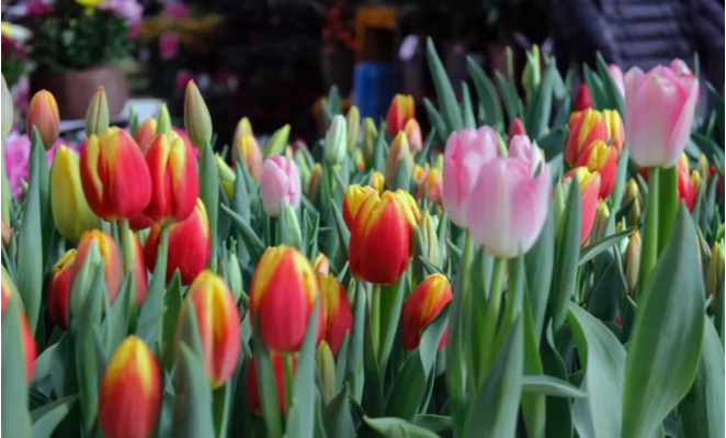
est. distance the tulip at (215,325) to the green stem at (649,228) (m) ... 0.272
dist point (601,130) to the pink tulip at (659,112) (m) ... 0.391
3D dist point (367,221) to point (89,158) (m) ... 0.166
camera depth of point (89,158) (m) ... 0.893
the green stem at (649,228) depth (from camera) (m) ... 0.891
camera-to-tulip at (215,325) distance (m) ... 0.772
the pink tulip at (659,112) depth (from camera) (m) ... 0.866
